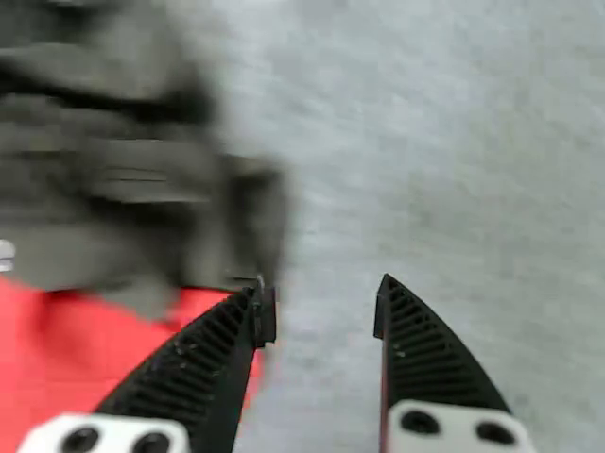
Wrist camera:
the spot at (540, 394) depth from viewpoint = 21.4 cm
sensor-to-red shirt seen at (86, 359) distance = 20.7 cm
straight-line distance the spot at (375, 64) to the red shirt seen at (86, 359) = 19.5 cm
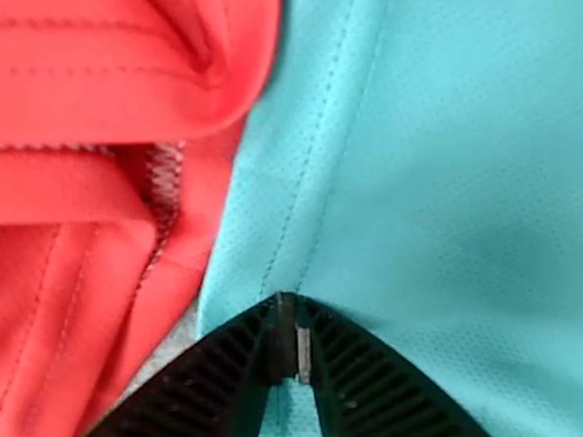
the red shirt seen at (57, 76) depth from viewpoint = 8.4 cm
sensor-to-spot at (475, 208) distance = 11.2 cm
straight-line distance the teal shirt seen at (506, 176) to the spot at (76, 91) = 7.7 cm
